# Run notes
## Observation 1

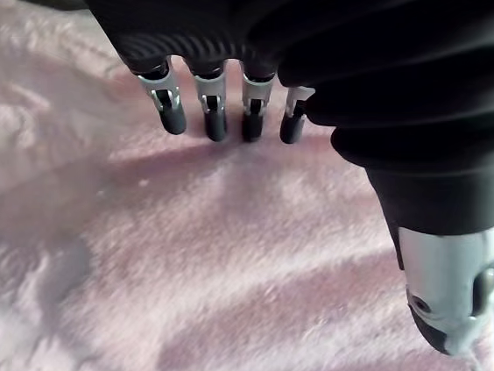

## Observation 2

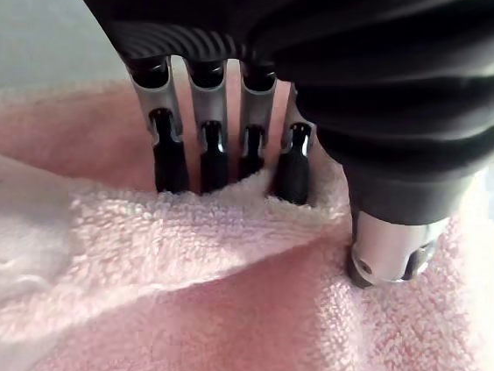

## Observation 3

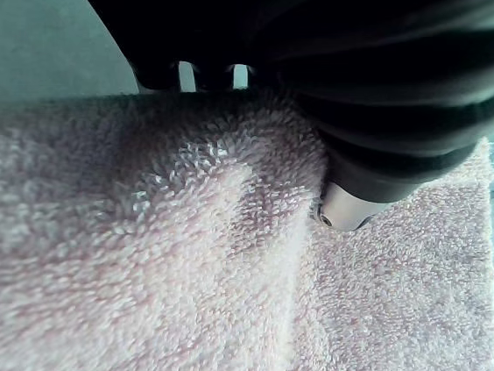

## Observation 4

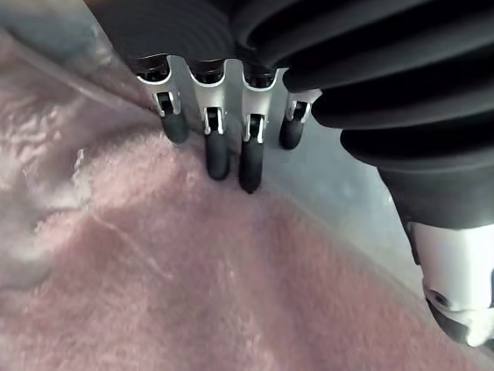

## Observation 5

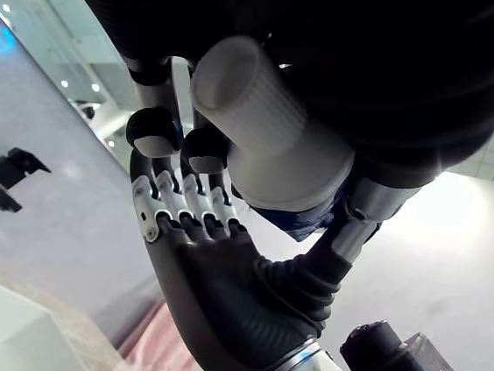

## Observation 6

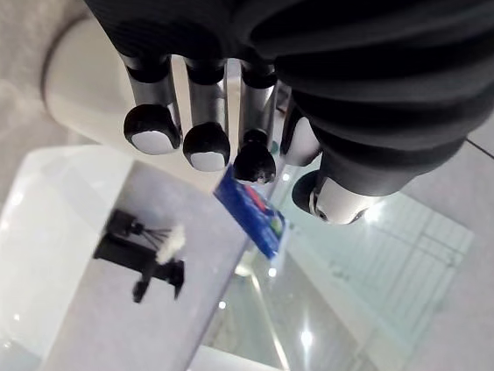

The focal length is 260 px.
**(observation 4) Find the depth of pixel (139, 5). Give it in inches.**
3

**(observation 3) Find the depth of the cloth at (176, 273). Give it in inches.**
3

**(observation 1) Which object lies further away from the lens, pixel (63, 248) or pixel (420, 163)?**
pixel (63, 248)

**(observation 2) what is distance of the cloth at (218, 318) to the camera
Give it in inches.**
5

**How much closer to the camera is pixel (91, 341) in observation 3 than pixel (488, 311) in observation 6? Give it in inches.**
31

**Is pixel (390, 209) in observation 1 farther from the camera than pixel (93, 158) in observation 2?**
No.

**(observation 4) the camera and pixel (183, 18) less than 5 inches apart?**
Yes.

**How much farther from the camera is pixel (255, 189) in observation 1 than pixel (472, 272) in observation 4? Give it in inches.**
3

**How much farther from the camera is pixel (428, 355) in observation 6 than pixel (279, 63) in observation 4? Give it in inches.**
31

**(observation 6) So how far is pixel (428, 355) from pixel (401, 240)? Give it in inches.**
16

